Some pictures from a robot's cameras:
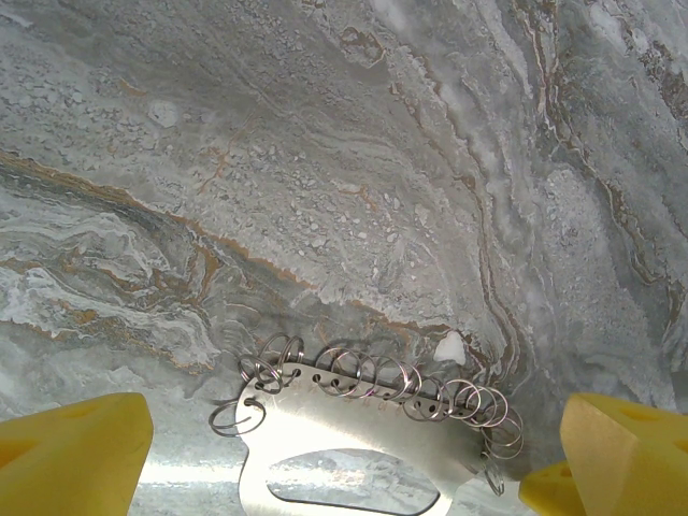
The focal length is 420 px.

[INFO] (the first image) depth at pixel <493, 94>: 0.227 metres.
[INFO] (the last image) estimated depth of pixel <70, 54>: 0.151 metres.
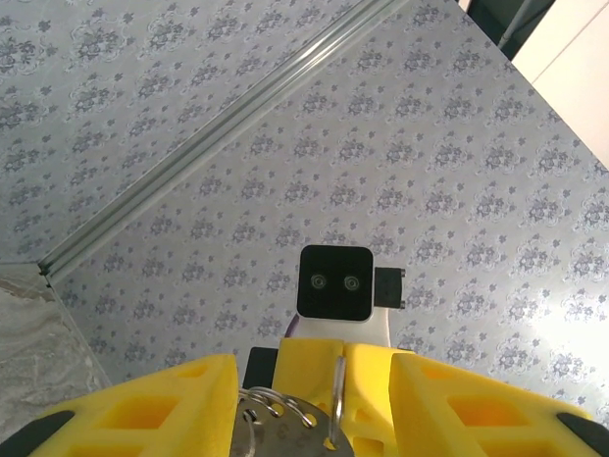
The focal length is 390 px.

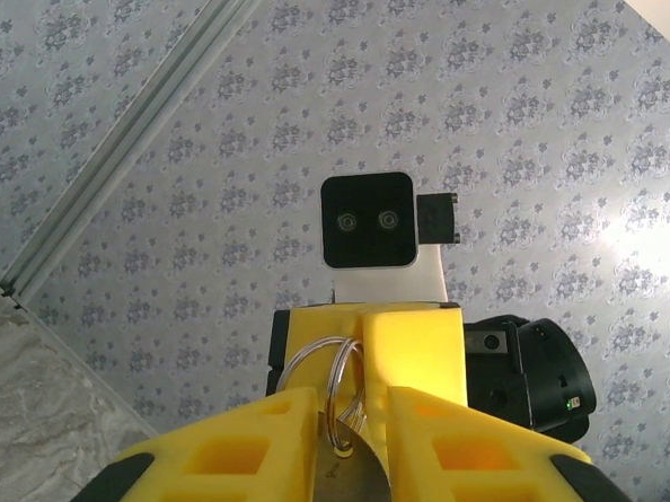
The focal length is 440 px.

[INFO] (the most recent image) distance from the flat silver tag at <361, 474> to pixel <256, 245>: 0.630 metres.
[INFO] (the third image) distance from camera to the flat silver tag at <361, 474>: 0.099 metres.
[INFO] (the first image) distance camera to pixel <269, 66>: 0.179 metres.
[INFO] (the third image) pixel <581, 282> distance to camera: 0.642 metres.
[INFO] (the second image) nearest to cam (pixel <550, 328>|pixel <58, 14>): Pixel <58, 14>.
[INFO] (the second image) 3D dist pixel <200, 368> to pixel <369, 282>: 0.139 metres.
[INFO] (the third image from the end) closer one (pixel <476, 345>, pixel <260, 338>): Pixel <260, 338>.
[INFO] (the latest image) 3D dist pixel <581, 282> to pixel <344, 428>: 0.651 metres.
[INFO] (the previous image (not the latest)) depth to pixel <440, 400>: 0.067 metres.
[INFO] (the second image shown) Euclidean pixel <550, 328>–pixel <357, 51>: 0.604 metres.
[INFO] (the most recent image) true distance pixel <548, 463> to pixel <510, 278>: 0.640 metres.
